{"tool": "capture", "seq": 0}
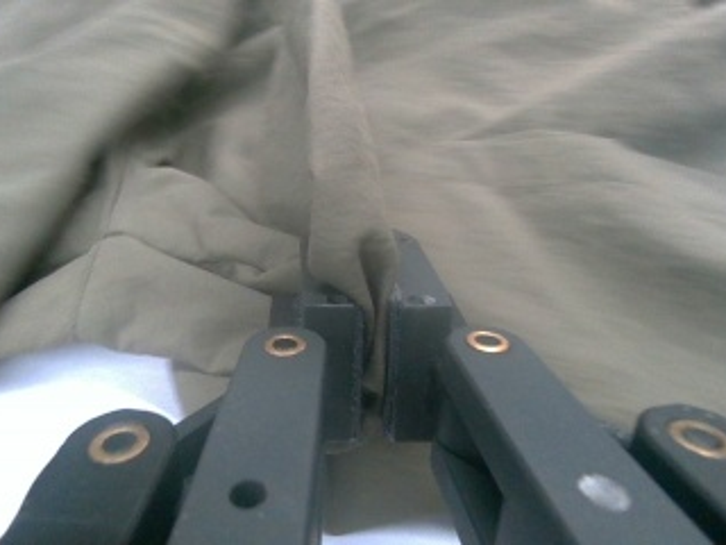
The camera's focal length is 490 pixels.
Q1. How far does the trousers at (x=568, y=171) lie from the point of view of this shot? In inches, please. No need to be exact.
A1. 7 in

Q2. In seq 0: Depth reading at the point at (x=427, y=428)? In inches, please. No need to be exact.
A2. 3 in

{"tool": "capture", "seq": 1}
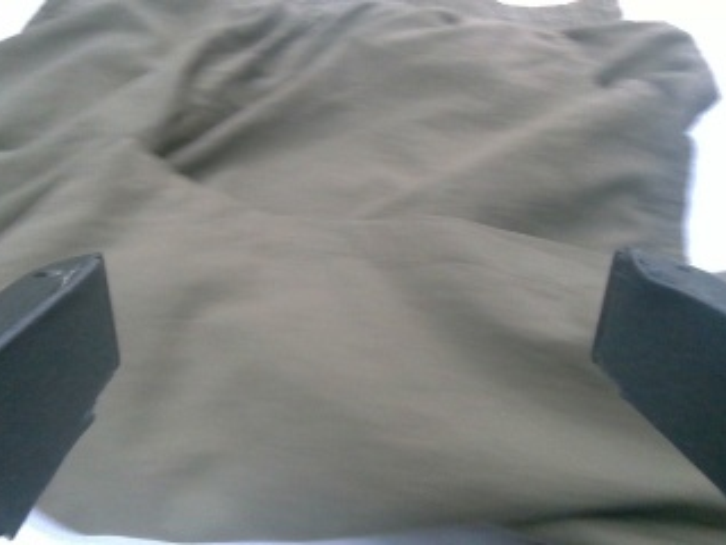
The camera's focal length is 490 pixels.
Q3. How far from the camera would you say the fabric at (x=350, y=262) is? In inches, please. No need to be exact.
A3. 8 in

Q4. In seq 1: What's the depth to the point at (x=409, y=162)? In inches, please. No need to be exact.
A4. 10 in

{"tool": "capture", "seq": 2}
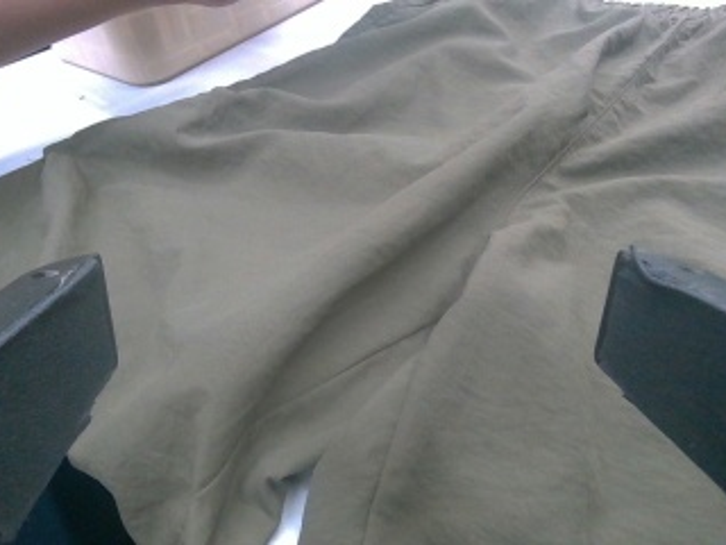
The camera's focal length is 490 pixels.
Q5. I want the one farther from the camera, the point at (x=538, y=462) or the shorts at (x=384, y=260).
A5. The shorts at (x=384, y=260)

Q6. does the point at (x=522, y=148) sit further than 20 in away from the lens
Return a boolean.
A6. False

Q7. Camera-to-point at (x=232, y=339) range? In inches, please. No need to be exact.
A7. 7 in

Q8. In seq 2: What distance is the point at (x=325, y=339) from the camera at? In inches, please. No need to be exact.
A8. 7 in

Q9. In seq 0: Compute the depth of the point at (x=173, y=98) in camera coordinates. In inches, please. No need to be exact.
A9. 7 in

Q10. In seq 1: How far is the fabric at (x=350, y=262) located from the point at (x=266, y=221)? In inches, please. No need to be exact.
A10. 2 in

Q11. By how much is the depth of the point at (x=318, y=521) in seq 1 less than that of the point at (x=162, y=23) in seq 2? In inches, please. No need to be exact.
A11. 8 in

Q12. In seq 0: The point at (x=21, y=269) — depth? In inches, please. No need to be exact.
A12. 6 in

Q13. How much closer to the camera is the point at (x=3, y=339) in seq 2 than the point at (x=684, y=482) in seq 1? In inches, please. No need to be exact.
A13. 4 in

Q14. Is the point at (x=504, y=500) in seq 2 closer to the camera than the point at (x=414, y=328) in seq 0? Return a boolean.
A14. False

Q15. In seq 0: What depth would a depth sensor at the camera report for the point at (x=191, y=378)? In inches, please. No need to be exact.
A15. 5 in

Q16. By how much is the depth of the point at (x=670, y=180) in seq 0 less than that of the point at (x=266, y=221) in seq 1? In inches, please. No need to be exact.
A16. 3 in

